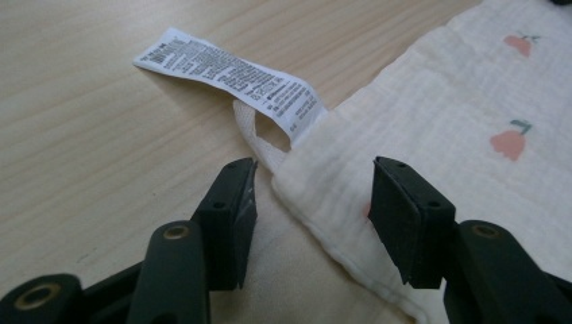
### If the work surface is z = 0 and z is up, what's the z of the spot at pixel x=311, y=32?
About 0.0 centimeters

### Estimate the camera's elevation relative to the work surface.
About 11.1 centimeters

